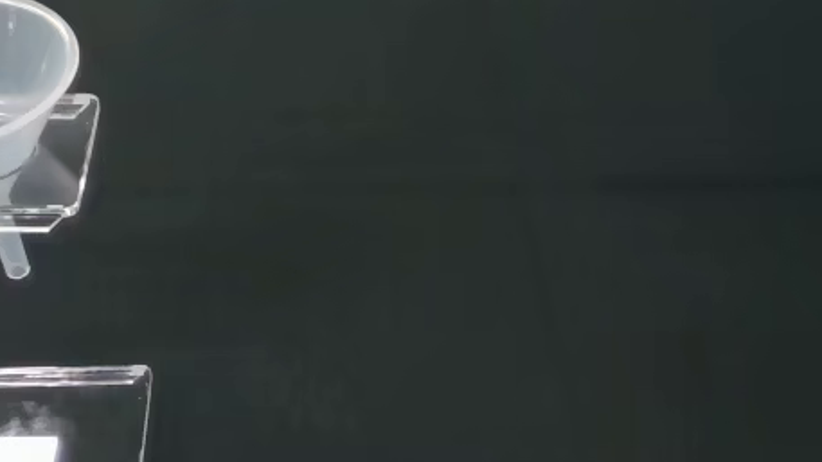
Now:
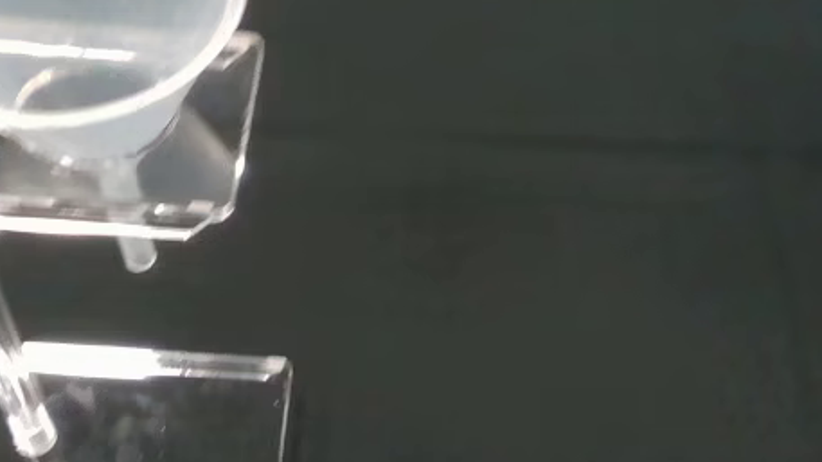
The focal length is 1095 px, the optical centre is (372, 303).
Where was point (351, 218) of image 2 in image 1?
[199, 258]
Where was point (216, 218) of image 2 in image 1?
[67, 214]
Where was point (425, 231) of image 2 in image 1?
[260, 264]
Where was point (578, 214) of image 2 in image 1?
[383, 244]
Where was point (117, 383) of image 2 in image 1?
[7, 393]
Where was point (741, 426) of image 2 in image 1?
[509, 390]
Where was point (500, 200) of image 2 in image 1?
[321, 237]
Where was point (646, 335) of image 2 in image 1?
[436, 329]
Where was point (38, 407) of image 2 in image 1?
out of view
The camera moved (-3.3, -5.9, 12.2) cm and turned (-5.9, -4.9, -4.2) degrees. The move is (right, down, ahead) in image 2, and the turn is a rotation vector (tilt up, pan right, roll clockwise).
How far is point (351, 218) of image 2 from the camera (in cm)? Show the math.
Same point in image 1: (199, 258)
Lens distortion: small
With the camera's turn undone = (199, 258) rotated by (5.9, 4.9, 4.2) degrees = (301, 136)
Parallax in y = 136 - 218 = -82 px
Pixels from centre = 136 - 303 = -167 px
Depth = (focal length * move down - pixels from centre * move ahead) / parallax = (1095 * (-5.9) - (-167) * 12.2) / (-82) = (-6460.5 - (-2037.4)) / (-82) = -4423.1 / (-82) = 53.9 cm
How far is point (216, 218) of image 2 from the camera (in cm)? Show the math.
Same point in image 1: (67, 214)
Lens distortion: small
With the camera's turn undone = (67, 214) rotated by (5.9, 4.9, 4.2) degrees = (173, 83)
Parallax in y = 83 - 218 = -135 px
Pixels from centre = 83 - 303 = -220 px
Depth = (focal length * move down - pixels from centre * move ahead) / parallax = (1095 * (-5.9) - (-220) * 12.2) / (-135) = (-6460.5 - (-2684)) / (-135) = -3776.5 / (-135) = 28.0 cm
